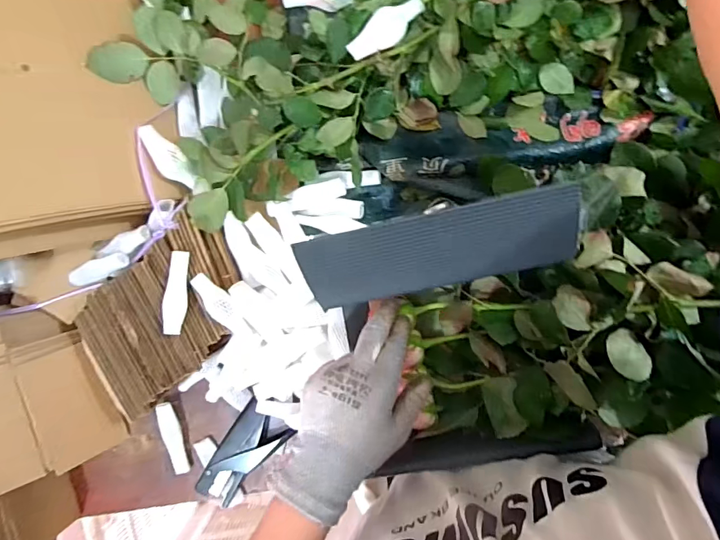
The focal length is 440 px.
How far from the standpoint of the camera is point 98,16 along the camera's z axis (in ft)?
2.50

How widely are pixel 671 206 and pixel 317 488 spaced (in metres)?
0.44

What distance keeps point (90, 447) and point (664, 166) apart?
2.606 feet

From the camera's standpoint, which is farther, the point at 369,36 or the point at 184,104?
the point at 184,104

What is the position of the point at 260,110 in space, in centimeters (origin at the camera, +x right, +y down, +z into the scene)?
(-10.5, -17.2, 47.6)

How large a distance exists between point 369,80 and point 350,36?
5.0 centimetres

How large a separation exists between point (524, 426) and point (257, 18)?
21.46 inches

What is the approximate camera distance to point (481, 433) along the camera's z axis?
0.39 m

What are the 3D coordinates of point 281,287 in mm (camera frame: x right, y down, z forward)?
(-88, 18, 513)

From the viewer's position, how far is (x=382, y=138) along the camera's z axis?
1.600ft

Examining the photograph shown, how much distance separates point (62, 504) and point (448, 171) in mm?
649

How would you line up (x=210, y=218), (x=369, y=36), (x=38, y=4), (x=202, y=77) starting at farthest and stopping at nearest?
1. (x=38, y=4)
2. (x=202, y=77)
3. (x=210, y=218)
4. (x=369, y=36)

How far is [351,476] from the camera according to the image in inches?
13.56

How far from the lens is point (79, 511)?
63.8 centimetres

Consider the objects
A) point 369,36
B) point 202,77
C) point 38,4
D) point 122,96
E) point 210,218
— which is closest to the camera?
point 369,36

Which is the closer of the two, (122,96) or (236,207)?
(236,207)

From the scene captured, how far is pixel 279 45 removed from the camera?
0.47 m

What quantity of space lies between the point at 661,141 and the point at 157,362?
63.0cm

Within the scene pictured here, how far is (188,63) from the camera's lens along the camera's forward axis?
0.52m

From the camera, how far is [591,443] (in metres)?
0.36

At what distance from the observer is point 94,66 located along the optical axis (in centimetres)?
49.9

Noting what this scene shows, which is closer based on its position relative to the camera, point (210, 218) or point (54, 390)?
point (210, 218)

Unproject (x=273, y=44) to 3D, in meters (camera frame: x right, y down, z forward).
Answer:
(-0.092, -0.243, 0.472)
